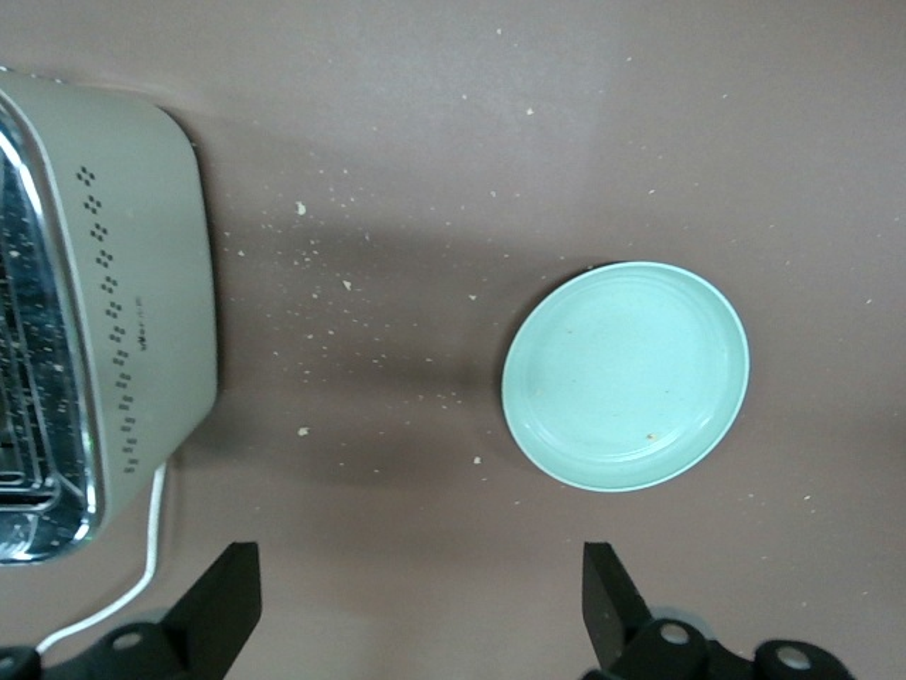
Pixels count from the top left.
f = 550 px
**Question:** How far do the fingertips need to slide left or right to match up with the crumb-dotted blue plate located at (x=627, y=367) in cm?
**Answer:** right: 15

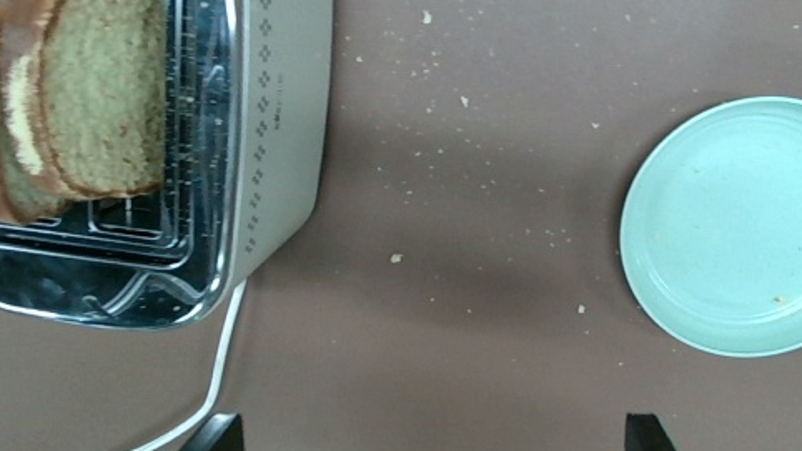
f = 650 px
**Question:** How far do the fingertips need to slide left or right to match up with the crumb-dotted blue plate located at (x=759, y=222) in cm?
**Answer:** right: 22

